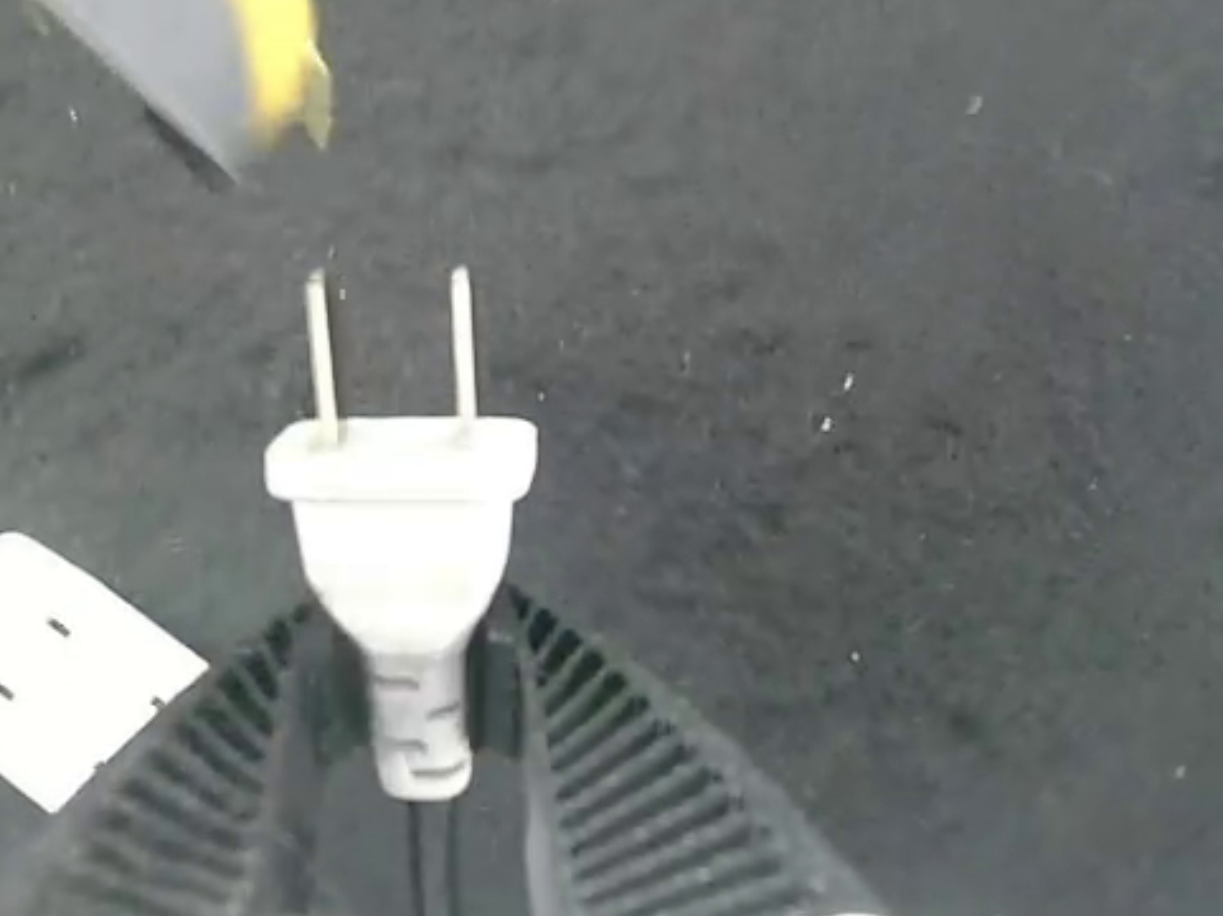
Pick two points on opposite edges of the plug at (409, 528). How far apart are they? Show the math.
Actual size ≈ 2.3 cm
Endpoints: (288, 503), (509, 549)
Size in pixels = √((509 - 288)² + (549 - 503)²) = 226 px
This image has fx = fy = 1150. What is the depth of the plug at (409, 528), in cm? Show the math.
Depth = focal length × actual size / size in pixels = 1150 × 2.3 / 226 = 11.7 cm
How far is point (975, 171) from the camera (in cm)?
24.7
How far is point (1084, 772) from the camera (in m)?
0.20
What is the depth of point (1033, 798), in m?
0.20
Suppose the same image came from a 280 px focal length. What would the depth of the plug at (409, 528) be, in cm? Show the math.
Depth = focal length × actual size / size in pixels = 280 × 2.3 / 226 = 2.8 cm
